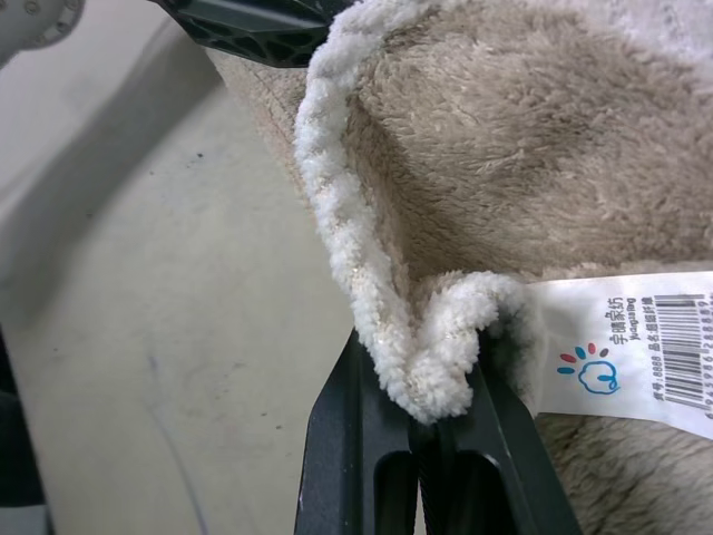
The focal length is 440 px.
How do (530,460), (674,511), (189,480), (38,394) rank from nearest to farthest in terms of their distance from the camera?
(530,460) → (674,511) → (189,480) → (38,394)

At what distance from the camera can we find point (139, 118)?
23.8 centimetres

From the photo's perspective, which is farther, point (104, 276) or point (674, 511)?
point (104, 276)

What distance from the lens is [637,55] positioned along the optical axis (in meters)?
0.07

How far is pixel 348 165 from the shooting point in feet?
0.26

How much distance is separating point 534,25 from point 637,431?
8.0 cm

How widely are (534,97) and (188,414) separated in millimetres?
154

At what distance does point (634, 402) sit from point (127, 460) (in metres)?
0.17

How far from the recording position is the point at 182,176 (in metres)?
0.21

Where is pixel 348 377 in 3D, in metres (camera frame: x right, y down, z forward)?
(0.000, 0.016, 0.065)

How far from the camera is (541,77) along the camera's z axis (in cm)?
7.9

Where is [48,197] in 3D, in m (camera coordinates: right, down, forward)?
(-0.172, -0.040, 0.247)

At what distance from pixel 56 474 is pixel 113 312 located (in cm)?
6.8

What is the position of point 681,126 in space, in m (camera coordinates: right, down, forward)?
(0.058, -0.025, 0.076)

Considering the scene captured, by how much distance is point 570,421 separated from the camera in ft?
0.29

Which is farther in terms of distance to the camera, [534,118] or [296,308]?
[296,308]

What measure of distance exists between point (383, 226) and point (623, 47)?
2.04 inches

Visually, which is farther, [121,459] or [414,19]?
[121,459]

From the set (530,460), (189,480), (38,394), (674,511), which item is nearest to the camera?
(530,460)

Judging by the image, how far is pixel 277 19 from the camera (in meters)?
0.11

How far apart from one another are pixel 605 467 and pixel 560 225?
0.05 m

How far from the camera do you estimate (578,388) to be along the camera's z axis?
8.8 cm

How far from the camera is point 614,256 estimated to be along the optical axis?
0.09m
